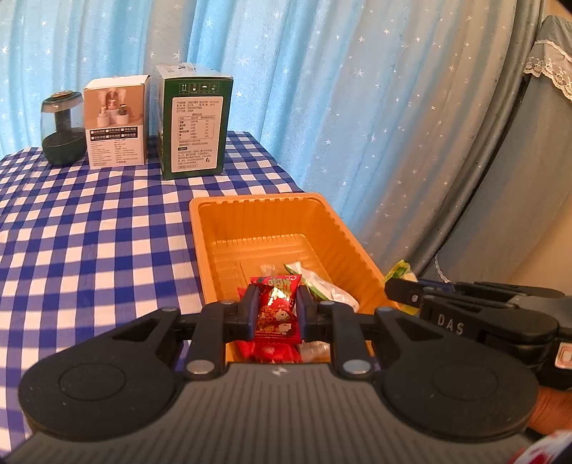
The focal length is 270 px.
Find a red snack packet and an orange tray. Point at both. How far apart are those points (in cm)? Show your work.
Red snack packet: at (277, 303), depth ≈ 13.7 cm
Orange tray: at (265, 228), depth ≈ 41.4 cm
Gap across the image ≈ 4.6 cm
Depth gap = 41.4 - 13.7 = 27.7 cm
Straight-line distance = √(gap across the image² + depth gap²) = √(4.6² + 27.7²) = 28.1 cm
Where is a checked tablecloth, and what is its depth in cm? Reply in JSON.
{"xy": [89, 231], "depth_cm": 33.9}
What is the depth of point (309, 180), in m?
0.961
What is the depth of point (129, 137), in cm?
46.6
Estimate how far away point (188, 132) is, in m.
0.446
